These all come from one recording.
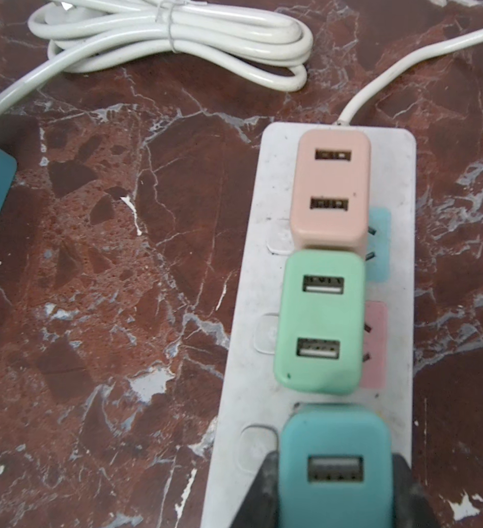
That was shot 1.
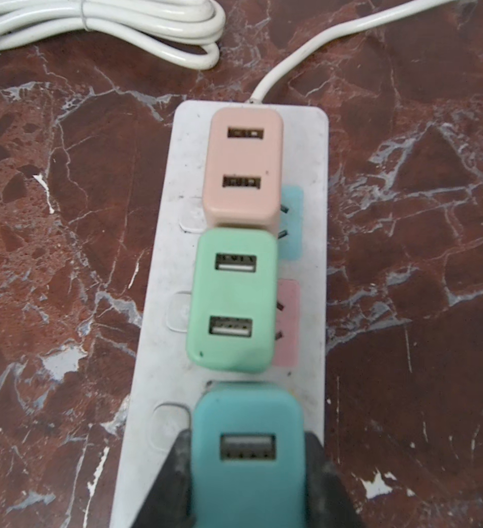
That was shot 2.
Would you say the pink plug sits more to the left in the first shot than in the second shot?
No
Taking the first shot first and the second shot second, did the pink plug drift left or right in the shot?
Left
